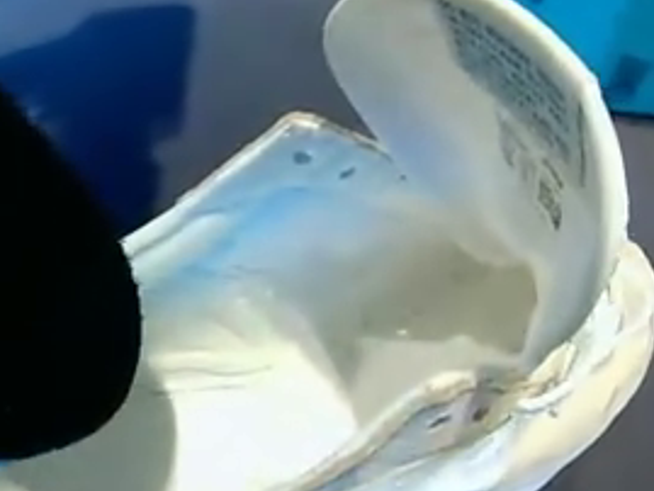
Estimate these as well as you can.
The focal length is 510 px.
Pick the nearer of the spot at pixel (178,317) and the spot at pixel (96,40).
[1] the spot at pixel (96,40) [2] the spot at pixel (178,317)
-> 2
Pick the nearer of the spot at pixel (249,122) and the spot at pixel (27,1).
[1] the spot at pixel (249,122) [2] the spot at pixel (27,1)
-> 1
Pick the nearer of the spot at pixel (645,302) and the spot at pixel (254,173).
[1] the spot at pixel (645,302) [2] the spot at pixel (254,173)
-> 2
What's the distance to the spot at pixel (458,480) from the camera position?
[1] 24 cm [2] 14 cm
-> 2
